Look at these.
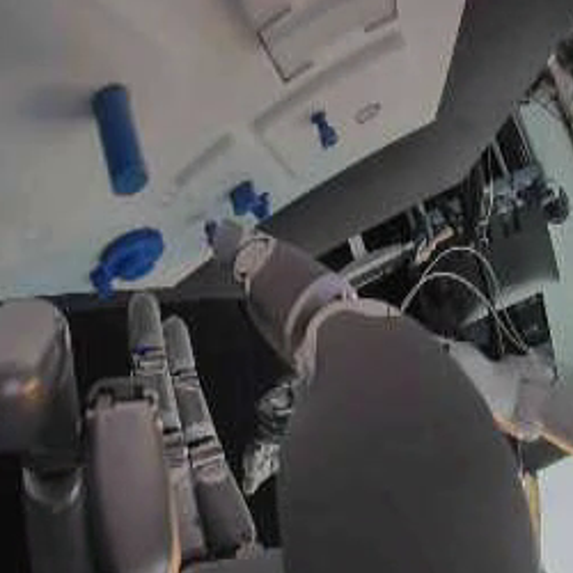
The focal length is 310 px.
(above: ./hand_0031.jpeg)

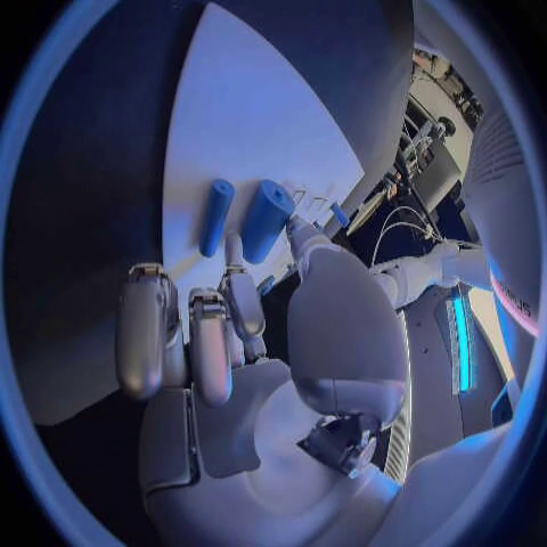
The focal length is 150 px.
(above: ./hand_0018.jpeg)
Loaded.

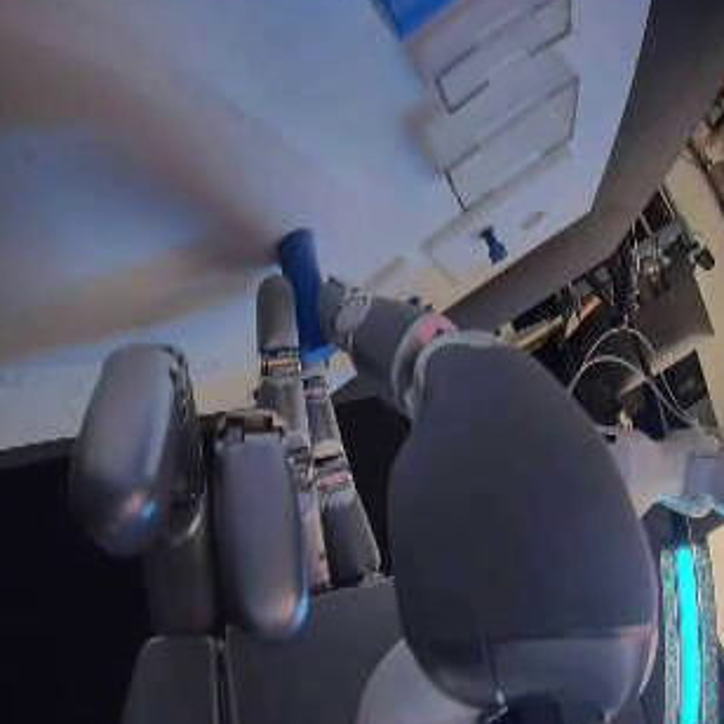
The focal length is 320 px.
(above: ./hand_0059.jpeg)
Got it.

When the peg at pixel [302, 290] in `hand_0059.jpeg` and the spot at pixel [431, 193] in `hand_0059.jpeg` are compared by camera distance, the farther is the spot at pixel [431, 193] in `hand_0059.jpeg`.
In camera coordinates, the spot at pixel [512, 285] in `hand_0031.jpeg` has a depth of 1426 mm.
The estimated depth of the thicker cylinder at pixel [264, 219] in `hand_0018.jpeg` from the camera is 124 mm.
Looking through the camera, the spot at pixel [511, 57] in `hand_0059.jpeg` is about 86 mm away.
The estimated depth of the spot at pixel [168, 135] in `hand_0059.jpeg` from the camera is 77 mm.
